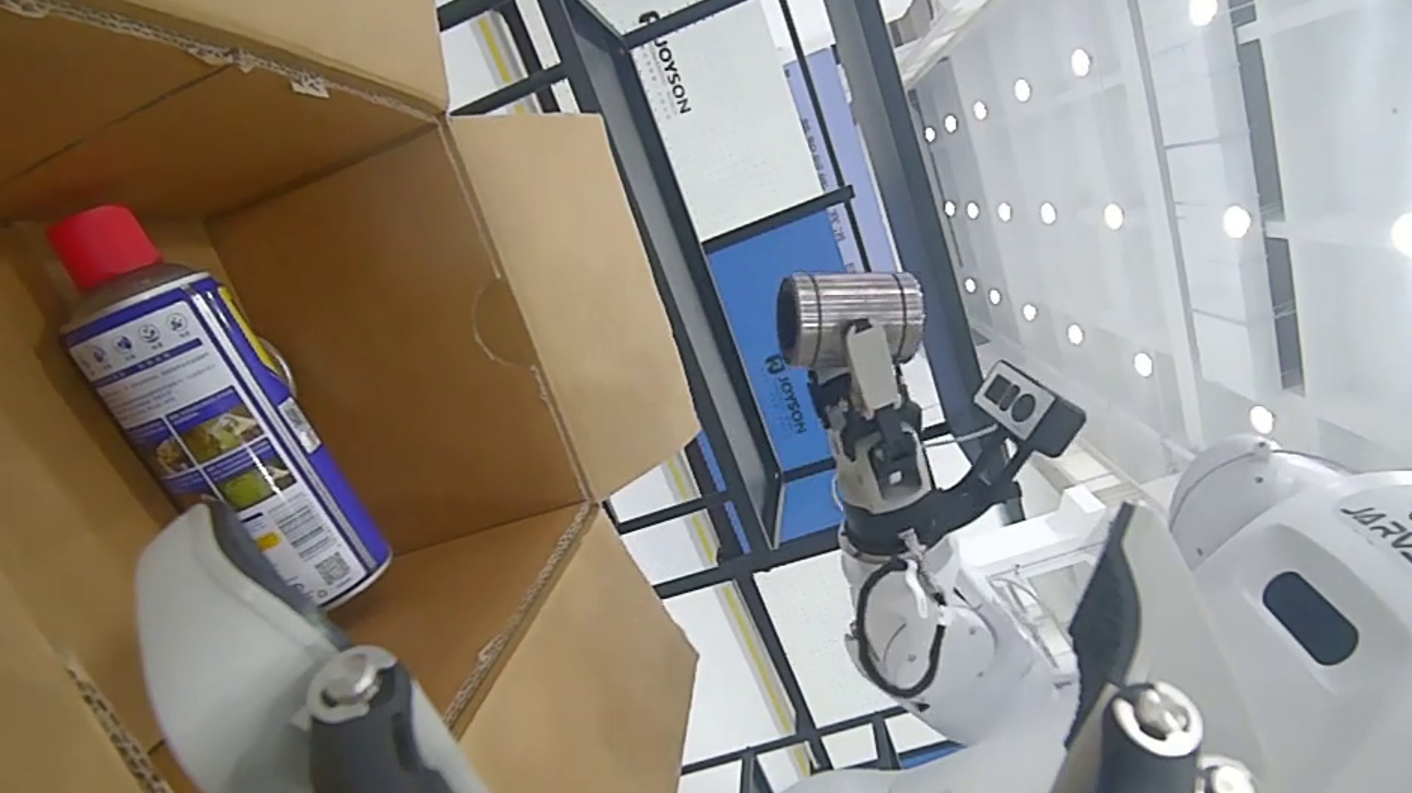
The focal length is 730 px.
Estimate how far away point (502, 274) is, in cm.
39.9
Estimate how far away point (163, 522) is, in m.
0.314
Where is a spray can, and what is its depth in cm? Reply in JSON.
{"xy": [200, 398], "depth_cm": 28.9}
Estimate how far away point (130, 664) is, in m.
0.279
